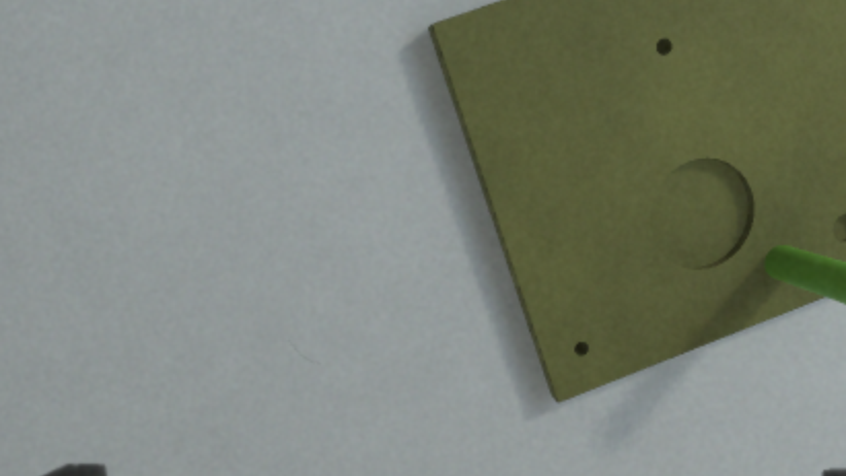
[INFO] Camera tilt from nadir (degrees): 10 degrees
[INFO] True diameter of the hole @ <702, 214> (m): 0.04 m
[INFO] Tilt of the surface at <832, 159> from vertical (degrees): 90 degrees
